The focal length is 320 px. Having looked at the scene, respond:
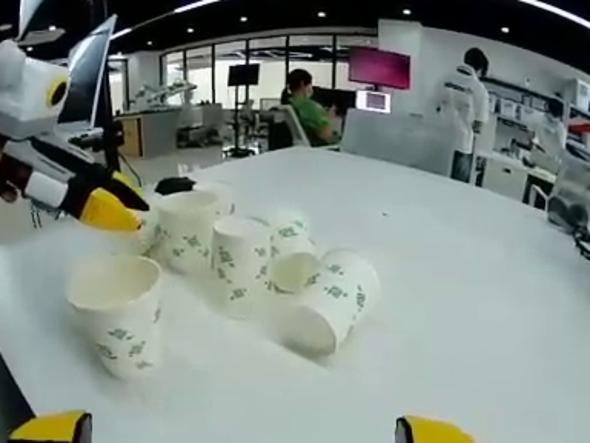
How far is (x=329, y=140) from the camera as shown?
2338mm

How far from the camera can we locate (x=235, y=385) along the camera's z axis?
0.742 feet

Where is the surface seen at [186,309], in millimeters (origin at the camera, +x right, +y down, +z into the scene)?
(-109, 89, 307)

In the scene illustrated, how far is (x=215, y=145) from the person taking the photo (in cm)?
512.7

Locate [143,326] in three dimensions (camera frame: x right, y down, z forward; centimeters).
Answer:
(-10.1, 7.0, 19.3)

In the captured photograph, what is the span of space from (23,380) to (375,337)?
0.33m

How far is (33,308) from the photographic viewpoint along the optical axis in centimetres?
27.1

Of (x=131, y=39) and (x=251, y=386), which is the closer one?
(x=251, y=386)

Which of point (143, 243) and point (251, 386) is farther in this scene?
point (143, 243)

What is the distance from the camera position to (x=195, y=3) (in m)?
3.83

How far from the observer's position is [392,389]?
0.23m

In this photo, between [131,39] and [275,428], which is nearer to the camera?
[275,428]

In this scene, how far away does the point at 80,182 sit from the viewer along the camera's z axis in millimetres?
212

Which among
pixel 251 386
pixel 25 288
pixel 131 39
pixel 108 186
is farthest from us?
pixel 131 39

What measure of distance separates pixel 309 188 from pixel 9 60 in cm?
64.6

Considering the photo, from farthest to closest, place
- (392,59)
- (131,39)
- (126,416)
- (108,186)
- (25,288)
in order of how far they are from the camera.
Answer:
(131,39) > (392,59) > (25,288) > (108,186) > (126,416)

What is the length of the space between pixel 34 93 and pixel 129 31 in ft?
19.61

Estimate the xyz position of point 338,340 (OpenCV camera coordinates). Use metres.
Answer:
(0.037, 0.093, 0.245)

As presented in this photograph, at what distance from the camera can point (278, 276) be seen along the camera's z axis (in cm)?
33.9

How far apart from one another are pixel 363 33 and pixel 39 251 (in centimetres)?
587.5

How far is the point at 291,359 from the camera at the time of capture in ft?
0.85

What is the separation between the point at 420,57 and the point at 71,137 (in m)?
5.12

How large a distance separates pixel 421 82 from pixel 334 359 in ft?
16.74
